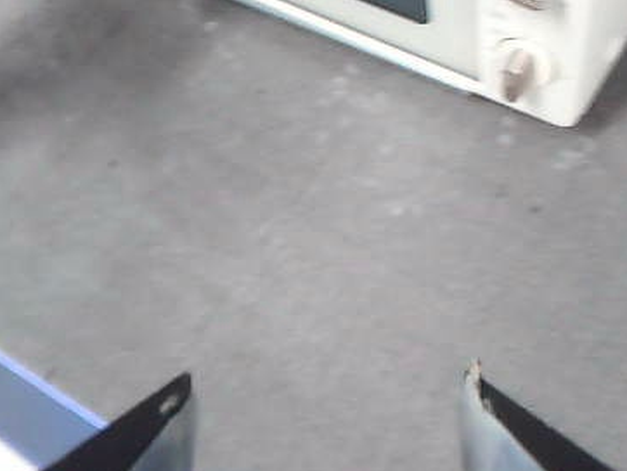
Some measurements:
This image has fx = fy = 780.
Check: pixel 454,94 nearer than 10 inches to camera?
Options: No | Yes
No

What depth would a depth sensor at the camera report for pixel 527,45?
Options: 7.8 inches | 3.6 inches | 17.1 inches | 37.2 inches
17.1 inches

Roughly how far is pixel 577,148 from pixel 435,402 in the actual scene?
Options: 1.8 inches | 3.7 inches | 0.9 inches | 7.6 inches
7.6 inches

How far is pixel 577,148 from me, looking through this camera?
Options: 90.9 inches | 193.9 inches | 20.0 inches | 42.6 inches
20.0 inches

